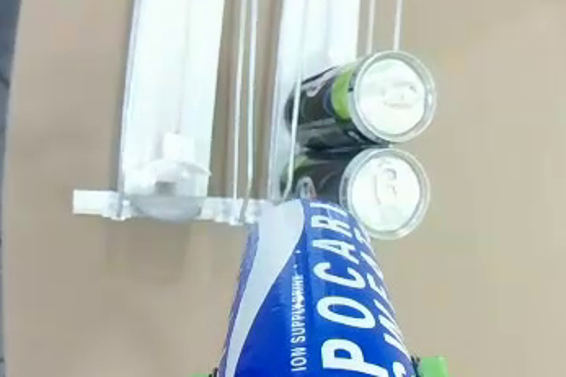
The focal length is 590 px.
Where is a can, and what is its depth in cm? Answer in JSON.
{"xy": [377, 98], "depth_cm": 33.9}
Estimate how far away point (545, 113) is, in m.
0.556
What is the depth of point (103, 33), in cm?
42.4
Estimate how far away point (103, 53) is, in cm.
42.5
